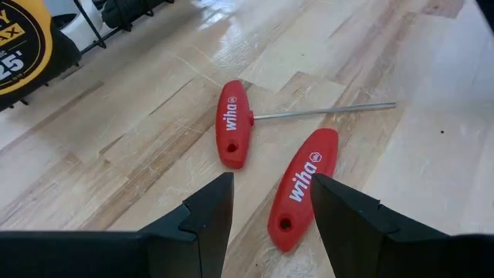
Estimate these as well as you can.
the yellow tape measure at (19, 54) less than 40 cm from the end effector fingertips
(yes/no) Yes
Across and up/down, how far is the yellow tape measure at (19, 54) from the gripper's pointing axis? Left: 14.5 cm / up: 5.4 cm
